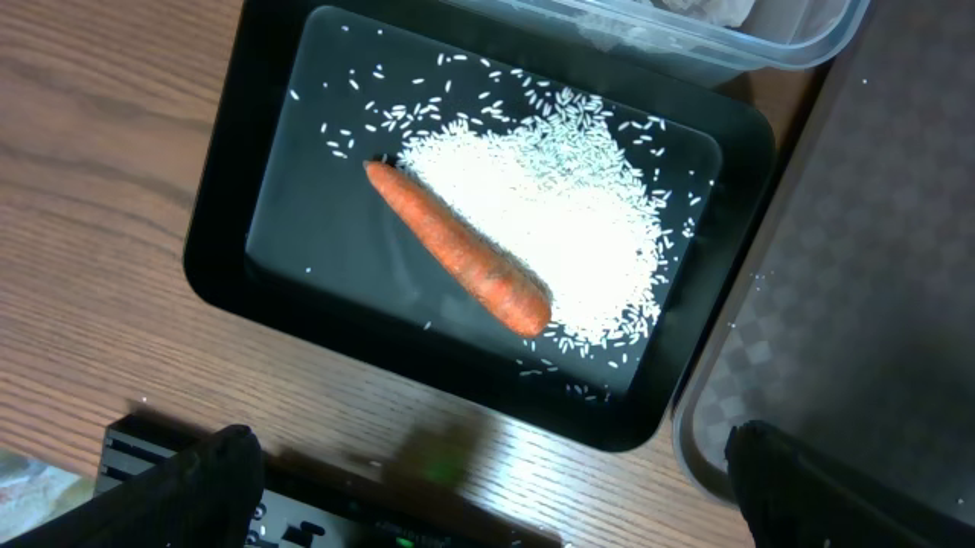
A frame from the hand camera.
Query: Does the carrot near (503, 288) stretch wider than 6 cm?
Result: No.
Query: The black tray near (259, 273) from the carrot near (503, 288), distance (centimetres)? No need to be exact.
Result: 15 cm.
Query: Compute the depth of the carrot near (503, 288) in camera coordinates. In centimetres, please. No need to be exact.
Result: 27 cm.
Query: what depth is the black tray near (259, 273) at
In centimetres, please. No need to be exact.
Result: 31 cm.
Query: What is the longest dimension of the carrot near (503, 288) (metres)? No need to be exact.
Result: 0.14 m.
